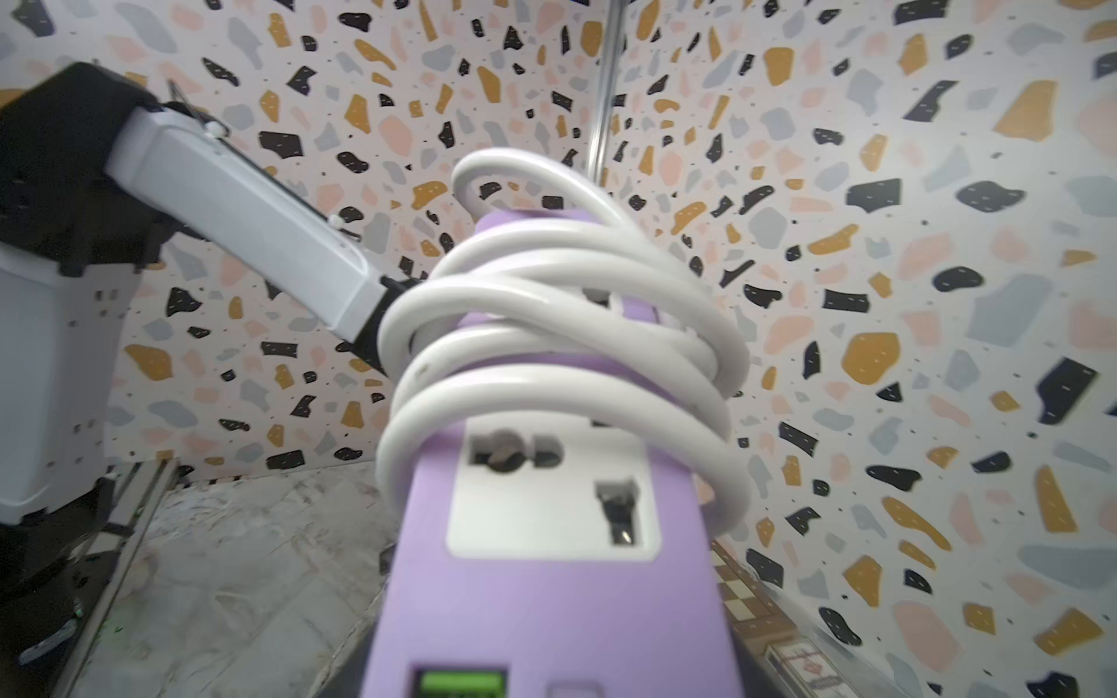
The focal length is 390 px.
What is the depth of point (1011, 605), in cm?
38.6
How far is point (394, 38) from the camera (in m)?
0.661
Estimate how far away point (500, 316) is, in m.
0.074
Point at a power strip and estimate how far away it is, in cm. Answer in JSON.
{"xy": [552, 481], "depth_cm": 6.5}
